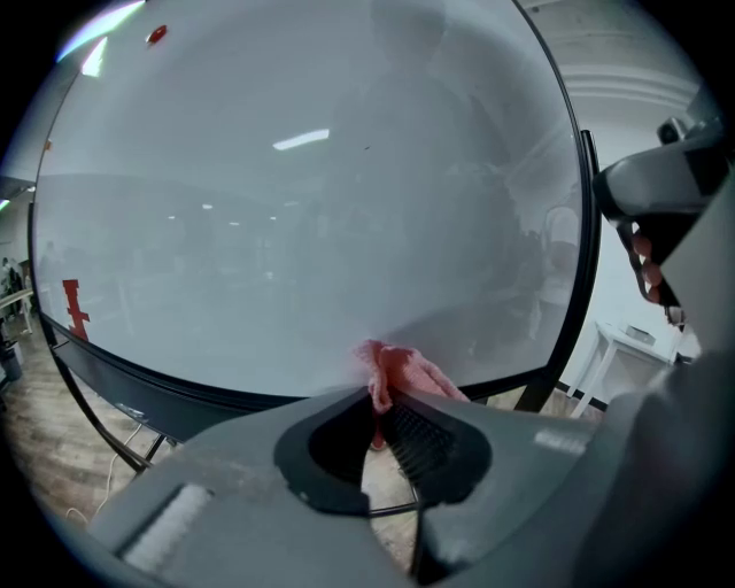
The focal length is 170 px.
Operator: Find the distance between the cloth near 402,370 and the whiteboard near 309,207. Round it.
Robot: 11cm
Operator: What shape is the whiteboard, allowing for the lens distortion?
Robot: Rectangular
Operator: Can you tell how far the whiteboard near 309,207 is from the camera? Round it.
Robot: 9cm
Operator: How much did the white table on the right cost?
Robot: The photo can't tell us what the table cost.
Operator: Where along the depth axis is pixel 319,270, counting from the camera? Round it.
Robot: 9cm
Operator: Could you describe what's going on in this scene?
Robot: A gripper is holding a bunched pink cloth against the lower part of a large, shiny whiteboard. The board has a dark frame and a few red marks or items on its left side. Around it is an indoor space with a wood-look floor and a white table on the right.
